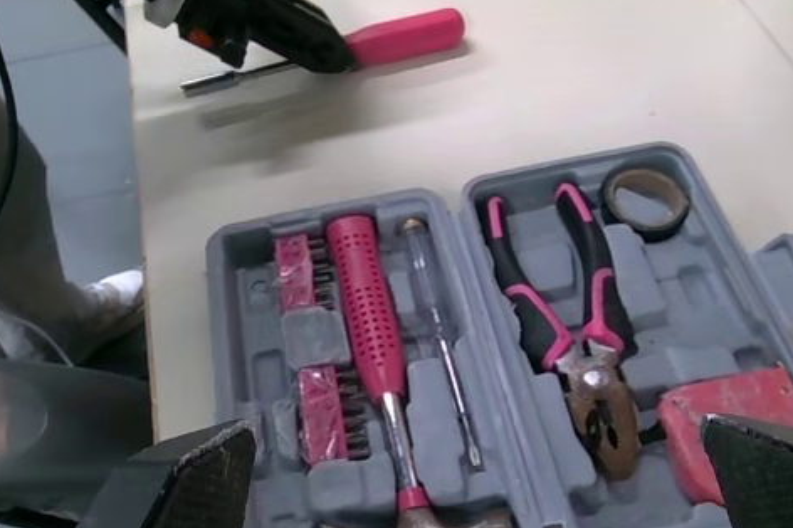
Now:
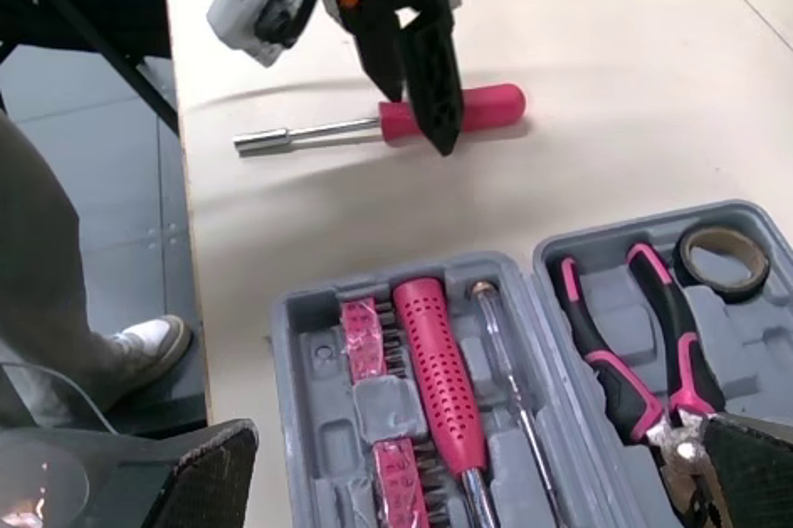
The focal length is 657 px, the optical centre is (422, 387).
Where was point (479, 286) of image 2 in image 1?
[409, 223]
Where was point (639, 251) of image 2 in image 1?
[564, 190]
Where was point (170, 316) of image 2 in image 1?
[146, 266]
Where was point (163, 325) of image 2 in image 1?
[138, 275]
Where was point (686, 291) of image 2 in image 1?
[606, 230]
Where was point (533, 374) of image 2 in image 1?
[454, 306]
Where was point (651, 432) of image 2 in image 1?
[560, 361]
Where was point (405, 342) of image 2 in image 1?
[336, 277]
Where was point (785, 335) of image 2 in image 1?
[699, 273]
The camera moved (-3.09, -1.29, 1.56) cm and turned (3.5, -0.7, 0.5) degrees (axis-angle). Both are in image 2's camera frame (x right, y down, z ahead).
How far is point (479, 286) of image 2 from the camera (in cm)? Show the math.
Match in image 1: (409, 223)
Lens distortion: small
Corrected for the turn = (409, 223) rotated by (-3.5, 0.7, -0.5) degrees = (416, 265)
Shift in x = 416 - 479 = -63 px
Pixels from centre = 416 - 422 = -6 px
Depth = (focal length · move right - pixels from centre · move ahead) / shift = (657 · (-3.09) - (-6) · 1.56) / (-63) = (-2030.13 - (-9.36)) / (-63) = -2020.77 / (-63) = 32.1 cm
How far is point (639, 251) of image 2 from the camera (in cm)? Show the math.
Match in image 1: (564, 190)
Lens distortion: small
Corrected for the turn = (564, 190) rotated by (-3.5, 0.7, -0.5) degrees = (569, 231)
Shift in x = 569 - 639 = -70 px
Pixels from centre = 569 - 422 = 147 px
Depth = (focal length · move right - pixels from centre · move ahead) / shift = (657 · (-3.09) - 147 · 1.56) / (-70) = (-2030.13 - 229.32) / (-70) = -2259.45 / (-70) = 32.3 cm
